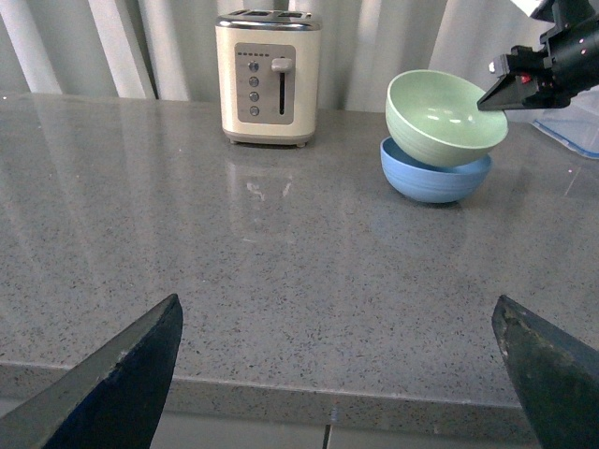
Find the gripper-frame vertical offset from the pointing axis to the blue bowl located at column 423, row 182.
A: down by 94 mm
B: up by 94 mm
A: down by 94 mm

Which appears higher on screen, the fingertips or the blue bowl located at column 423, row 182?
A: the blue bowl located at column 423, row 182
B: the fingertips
A: the blue bowl located at column 423, row 182

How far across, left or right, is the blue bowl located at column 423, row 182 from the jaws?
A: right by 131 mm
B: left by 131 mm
A: right by 131 mm

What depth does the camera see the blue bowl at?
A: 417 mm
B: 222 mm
A: 417 mm

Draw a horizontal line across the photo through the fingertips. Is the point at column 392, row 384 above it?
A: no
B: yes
A: no

